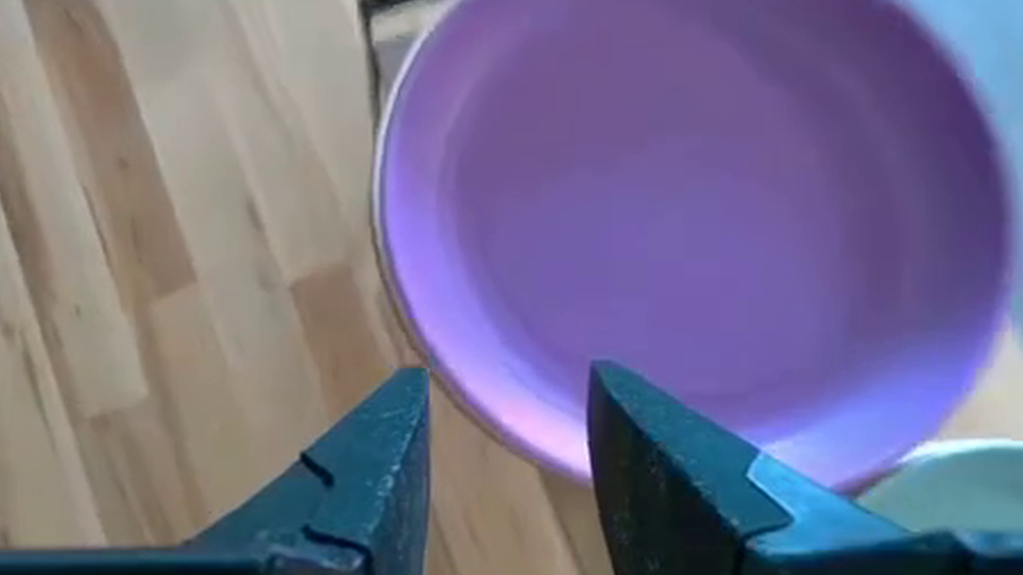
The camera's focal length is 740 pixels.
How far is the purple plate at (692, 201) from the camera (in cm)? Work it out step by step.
Physical size ≈ 19.6 cm
Edge pixels: (375, 188), (1009, 210)
Apparent size = √((1009 - 375)² + (210 - 188)²) = 634 px
Depth = focal length · physical size / apparent size = 740 · 19.6 / 634 = 22.9 cm
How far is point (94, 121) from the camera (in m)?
0.424
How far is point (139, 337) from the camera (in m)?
0.404
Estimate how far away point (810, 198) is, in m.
0.247
